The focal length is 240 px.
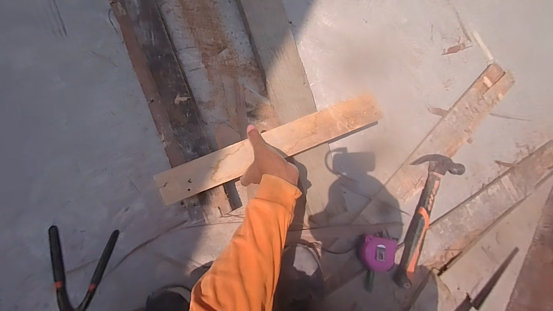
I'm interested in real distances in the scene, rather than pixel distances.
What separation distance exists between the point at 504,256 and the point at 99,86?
40.77 inches

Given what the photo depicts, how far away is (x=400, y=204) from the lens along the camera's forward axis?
0.594 meters

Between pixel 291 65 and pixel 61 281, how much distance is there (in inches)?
26.56

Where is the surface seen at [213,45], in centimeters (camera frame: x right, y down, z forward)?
(-14.6, -25.5, 55.8)

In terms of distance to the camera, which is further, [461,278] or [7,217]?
[461,278]

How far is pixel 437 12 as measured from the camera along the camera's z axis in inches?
24.25

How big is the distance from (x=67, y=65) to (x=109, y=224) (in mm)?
353

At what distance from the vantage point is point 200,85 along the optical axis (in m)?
0.553

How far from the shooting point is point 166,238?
21.40 inches

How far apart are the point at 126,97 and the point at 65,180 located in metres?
0.216

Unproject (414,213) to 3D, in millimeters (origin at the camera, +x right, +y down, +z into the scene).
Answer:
(339, 142, 595)

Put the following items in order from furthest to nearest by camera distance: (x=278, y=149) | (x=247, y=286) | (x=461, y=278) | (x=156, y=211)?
1. (x=461, y=278)
2. (x=156, y=211)
3. (x=278, y=149)
4. (x=247, y=286)

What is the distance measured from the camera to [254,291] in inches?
12.12

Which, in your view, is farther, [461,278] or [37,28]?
[461,278]

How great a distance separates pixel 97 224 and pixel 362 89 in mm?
677

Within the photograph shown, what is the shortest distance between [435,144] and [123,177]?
2.425 ft

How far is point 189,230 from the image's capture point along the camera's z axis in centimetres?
54.1

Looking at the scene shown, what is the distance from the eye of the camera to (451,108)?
61.7cm

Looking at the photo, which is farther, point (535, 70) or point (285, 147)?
point (535, 70)

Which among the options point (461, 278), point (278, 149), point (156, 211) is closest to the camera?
point (278, 149)

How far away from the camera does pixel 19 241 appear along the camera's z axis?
516mm

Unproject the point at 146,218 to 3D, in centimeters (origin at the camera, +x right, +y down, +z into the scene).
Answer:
(-28.8, 13.9, 53.8)

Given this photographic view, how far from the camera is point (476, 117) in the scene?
24.21 inches
